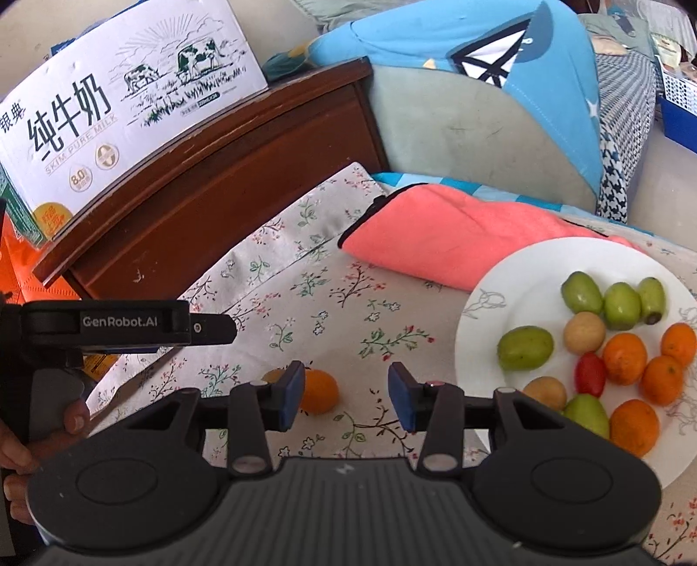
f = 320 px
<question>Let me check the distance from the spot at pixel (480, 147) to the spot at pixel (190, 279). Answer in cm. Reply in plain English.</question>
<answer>The estimated distance from the spot at pixel (190, 279) to the spot at pixel (480, 147) is 38.8 cm.</answer>
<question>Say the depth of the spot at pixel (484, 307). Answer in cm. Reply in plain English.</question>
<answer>The spot at pixel (484, 307) lies at roughly 21.3 cm from the camera.</answer>
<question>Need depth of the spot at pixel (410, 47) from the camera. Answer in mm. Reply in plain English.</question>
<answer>Relative to the camera, the spot at pixel (410, 47) sits at a depth of 303 mm.</answer>
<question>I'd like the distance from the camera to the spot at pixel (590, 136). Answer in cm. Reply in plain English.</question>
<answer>Relative to the camera, the spot at pixel (590, 136) sits at a depth of 22.5 cm.</answer>
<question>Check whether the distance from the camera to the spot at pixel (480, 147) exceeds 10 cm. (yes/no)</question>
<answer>yes</answer>
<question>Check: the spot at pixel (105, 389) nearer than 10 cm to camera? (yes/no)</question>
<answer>no</answer>
